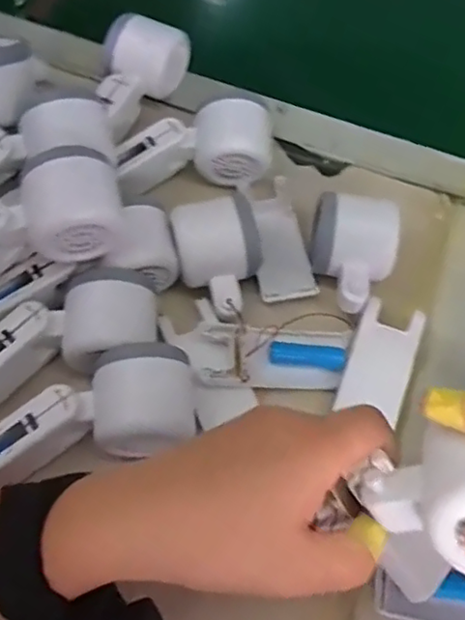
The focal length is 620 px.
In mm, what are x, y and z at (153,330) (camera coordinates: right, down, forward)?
(-51, 12, 399)

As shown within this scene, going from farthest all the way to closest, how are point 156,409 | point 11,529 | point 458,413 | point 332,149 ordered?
1. point 332,149
2. point 156,409
3. point 11,529
4. point 458,413

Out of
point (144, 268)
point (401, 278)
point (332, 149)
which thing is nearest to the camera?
point (144, 268)

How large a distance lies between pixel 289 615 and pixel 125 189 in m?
0.292

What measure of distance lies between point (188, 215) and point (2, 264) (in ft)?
0.395

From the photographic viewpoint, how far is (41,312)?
38.4 cm

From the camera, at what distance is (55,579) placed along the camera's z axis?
0.837 feet

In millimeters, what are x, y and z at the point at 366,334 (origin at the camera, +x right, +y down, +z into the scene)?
(87, 15, 409)

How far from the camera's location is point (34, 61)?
1.352 feet

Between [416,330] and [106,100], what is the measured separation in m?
0.272

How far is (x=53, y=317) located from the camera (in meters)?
0.387

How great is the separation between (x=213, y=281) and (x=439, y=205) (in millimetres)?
191

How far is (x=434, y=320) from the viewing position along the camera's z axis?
1.403 ft

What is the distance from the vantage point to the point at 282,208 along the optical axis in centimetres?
46.2

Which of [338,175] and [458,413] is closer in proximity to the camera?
[458,413]

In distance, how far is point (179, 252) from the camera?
1.334ft

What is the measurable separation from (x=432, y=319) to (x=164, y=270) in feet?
0.605

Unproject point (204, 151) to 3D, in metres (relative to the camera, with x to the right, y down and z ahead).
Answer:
(-0.021, -0.117, 0.445)

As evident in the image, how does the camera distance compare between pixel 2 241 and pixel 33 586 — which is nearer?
pixel 33 586

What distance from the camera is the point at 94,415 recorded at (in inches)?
14.30

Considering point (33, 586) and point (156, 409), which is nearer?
point (33, 586)

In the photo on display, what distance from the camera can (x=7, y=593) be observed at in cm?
26.3

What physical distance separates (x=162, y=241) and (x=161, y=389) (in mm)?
100
